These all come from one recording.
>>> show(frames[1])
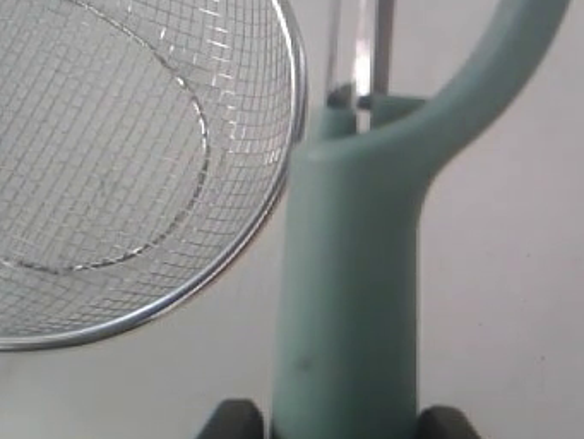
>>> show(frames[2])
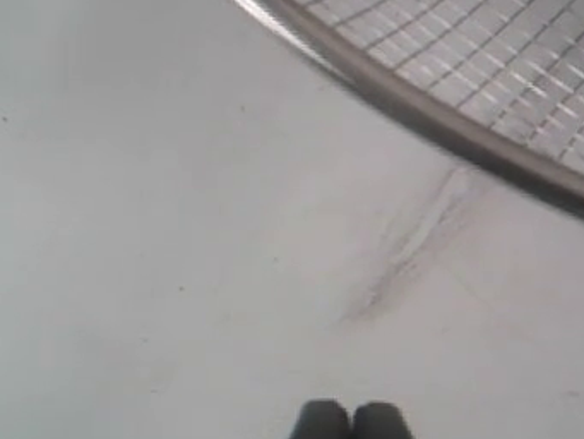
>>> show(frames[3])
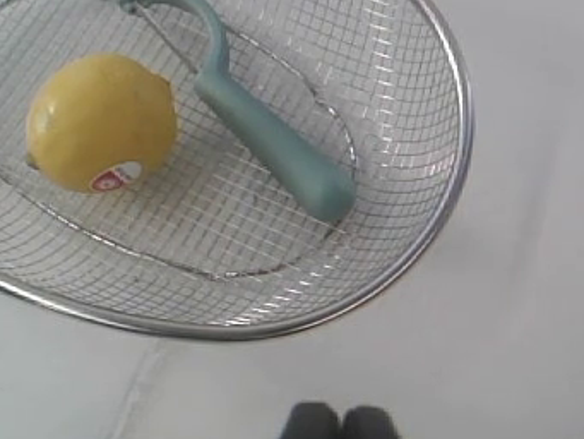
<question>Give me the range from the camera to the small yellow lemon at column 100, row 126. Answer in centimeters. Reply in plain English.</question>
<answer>Seen from the camera, the small yellow lemon at column 100, row 126 lies at a depth of 36.5 centimetres.</answer>
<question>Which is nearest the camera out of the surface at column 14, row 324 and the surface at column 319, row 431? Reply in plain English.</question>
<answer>Of the surface at column 14, row 324 and the surface at column 319, row 431, the lower depth value goes to the surface at column 319, row 431.</answer>
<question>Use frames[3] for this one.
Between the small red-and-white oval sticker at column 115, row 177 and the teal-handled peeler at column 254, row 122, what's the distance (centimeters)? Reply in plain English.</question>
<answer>In the real scene, the small red-and-white oval sticker at column 115, row 177 and the teal-handled peeler at column 254, row 122 are separated by 7.1 centimetres, point to point.</answer>
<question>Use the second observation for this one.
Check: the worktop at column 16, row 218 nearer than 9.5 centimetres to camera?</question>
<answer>no</answer>
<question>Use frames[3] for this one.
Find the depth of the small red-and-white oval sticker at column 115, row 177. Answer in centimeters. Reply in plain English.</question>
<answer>The small red-and-white oval sticker at column 115, row 177 appears at a camera distance of 37.7 centimetres.</answer>
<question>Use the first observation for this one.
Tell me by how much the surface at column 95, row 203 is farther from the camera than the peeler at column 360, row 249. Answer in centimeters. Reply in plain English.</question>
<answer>Relative to the peeler at column 360, row 249, the surface at column 95, row 203 is further back by 27.4 centimetres.</answer>
